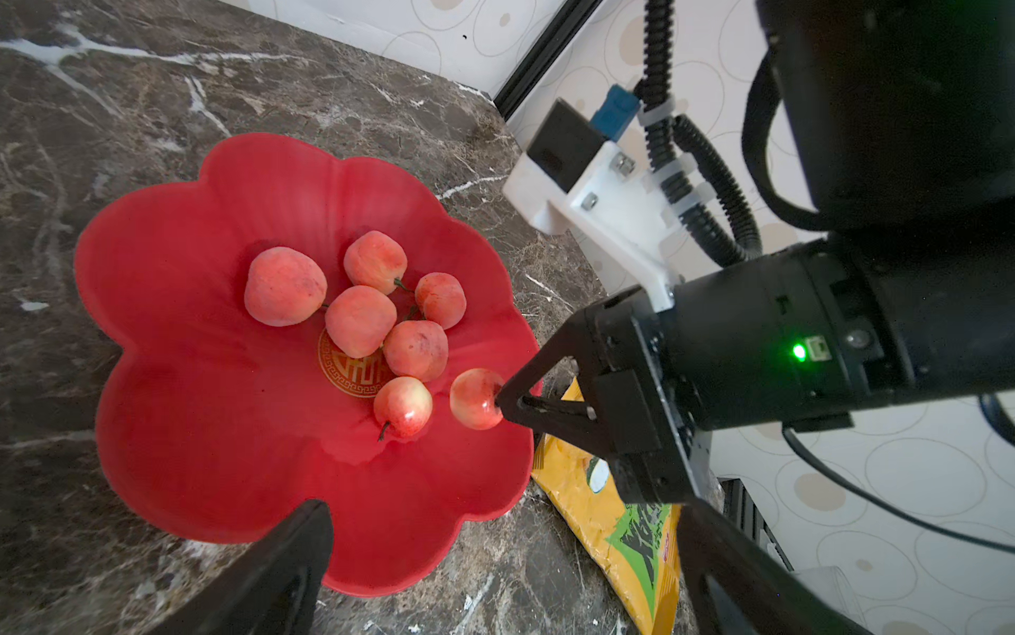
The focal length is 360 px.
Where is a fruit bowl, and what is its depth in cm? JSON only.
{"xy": [192, 356], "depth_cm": 16.5}
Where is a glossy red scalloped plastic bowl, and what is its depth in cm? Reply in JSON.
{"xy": [182, 232], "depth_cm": 17.1}
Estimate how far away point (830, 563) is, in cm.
54.7
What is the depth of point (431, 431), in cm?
25.5
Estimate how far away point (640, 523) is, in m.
0.337
